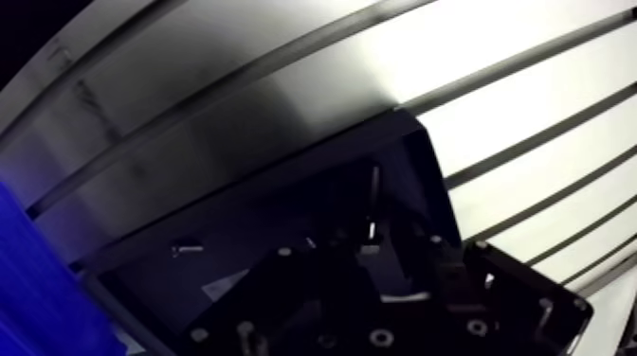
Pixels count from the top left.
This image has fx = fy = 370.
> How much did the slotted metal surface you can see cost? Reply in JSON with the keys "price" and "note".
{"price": null, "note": "The photo doesn't show what the metal surface cost, so I can't tell."}
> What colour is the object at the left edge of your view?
It is bright blue.
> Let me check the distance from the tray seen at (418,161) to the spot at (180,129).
12.1 cm.
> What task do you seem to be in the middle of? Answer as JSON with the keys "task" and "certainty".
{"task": "probably reaching into a dark open box to pick up a small metal part such as a screw", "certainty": "moderate"}
